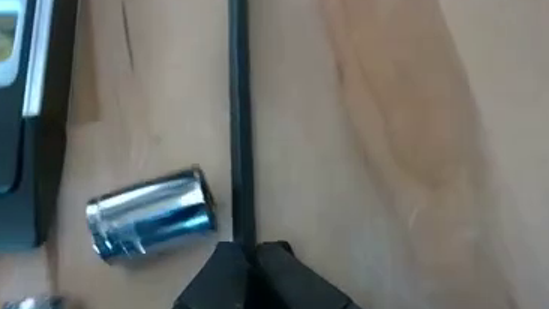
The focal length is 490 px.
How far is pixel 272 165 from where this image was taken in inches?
4.62

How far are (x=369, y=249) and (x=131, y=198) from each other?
0.054 metres

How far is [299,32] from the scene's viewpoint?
0.129 metres

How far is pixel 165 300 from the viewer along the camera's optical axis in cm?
10.9

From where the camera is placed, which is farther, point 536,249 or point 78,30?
point 78,30

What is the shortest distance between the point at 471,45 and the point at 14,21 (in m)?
0.116

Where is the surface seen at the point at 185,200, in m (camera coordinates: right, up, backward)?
(-0.020, -0.010, -0.106)

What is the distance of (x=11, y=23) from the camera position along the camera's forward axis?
4.85 inches

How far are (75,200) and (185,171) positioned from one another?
3.2cm

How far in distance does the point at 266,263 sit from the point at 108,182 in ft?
0.170

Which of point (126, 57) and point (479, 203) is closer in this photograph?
point (479, 203)

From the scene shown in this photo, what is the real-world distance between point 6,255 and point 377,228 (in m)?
0.092

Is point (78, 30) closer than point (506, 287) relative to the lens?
No

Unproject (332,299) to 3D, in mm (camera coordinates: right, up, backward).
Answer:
(9, -23, -77)

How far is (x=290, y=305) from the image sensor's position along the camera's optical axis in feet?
0.241

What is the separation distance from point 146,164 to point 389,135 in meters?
0.059

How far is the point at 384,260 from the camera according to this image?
0.353ft

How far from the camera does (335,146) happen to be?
0.117 m

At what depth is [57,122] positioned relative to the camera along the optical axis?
121mm

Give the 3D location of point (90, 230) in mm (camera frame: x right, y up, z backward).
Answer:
(-42, -17, -105)

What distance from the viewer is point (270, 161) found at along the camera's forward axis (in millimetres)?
118
